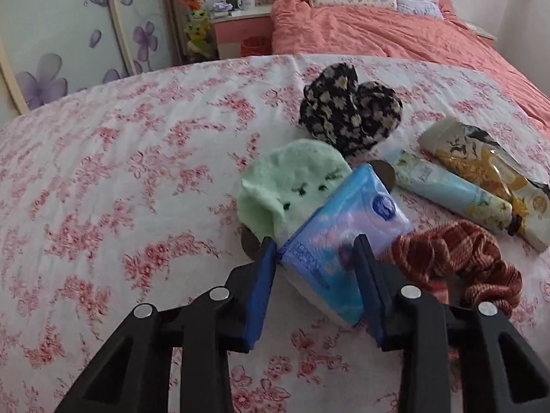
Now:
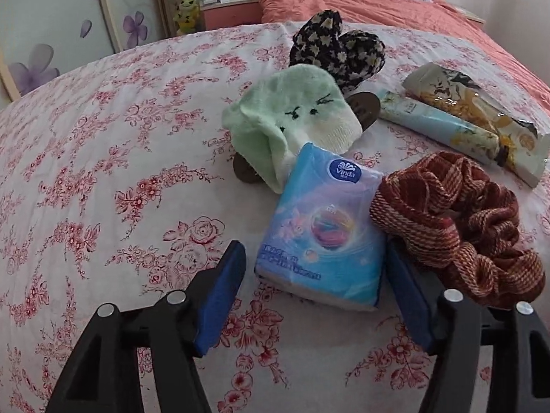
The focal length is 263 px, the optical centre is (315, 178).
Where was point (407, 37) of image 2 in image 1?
[422, 73]
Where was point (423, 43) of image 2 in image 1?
[438, 81]
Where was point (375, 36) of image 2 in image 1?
[391, 91]
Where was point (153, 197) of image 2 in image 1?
[161, 267]
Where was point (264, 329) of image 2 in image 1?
[272, 403]
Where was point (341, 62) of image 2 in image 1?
[355, 126]
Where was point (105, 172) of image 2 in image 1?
[111, 230]
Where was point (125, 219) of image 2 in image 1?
[134, 287]
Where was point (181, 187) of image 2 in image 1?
[189, 260]
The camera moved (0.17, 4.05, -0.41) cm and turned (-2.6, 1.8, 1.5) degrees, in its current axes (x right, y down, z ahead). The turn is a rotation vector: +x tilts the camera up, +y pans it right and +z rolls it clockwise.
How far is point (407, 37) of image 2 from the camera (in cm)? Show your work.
Match in image 1: (422, 73)
Lens distortion: too large to triangulate
Depth by eye: about 32.5 cm
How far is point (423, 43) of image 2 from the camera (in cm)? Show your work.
Match in image 1: (438, 81)
Lens distortion: too large to triangulate
Depth by eye: about 31.7 cm
